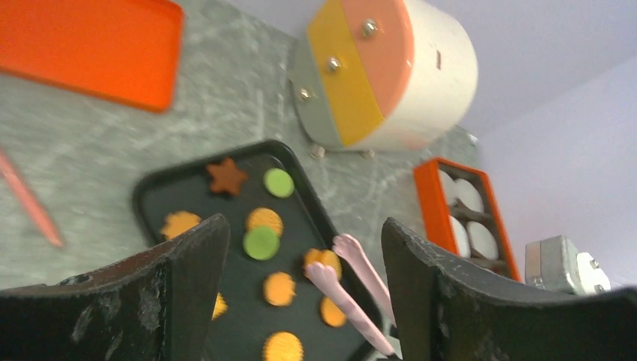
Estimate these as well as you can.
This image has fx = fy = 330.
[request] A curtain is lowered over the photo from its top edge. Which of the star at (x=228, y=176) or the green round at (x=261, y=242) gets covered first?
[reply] the star
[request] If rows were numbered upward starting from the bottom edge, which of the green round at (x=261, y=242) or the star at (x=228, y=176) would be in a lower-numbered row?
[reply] the green round
